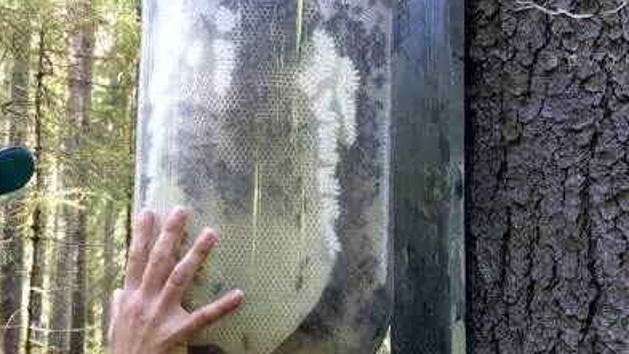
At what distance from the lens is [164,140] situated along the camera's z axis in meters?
1.18

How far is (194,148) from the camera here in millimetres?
1137

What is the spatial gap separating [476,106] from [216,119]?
1.40 feet

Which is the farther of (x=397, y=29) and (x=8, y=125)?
(x=8, y=125)

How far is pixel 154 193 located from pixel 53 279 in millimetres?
12195

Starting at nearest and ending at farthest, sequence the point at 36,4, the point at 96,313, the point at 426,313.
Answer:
1. the point at 426,313
2. the point at 36,4
3. the point at 96,313

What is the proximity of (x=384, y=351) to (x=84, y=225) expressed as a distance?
4.56 metres

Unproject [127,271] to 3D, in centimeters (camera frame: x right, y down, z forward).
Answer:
(-26, 13, 117)

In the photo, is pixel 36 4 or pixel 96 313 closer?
pixel 36 4

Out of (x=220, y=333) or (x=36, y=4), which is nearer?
(x=220, y=333)

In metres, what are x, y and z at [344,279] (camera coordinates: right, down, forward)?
(0.04, 0.14, 1.16)

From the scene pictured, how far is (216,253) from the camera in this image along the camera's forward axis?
3.65 feet

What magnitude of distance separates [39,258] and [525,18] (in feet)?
25.0

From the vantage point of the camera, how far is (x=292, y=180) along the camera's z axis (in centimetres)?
113

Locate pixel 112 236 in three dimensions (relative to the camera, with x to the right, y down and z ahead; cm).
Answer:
(-296, 87, 1241)

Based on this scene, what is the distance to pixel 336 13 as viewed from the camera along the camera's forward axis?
119 centimetres

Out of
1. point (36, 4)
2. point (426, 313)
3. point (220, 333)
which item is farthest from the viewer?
point (36, 4)

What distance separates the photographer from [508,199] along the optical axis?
128cm

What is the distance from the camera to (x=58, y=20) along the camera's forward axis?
23.5 feet

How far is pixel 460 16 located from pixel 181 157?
500 millimetres

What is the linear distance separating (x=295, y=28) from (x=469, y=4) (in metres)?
0.34

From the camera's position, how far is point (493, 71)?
1.31 metres

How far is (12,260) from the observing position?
1019cm
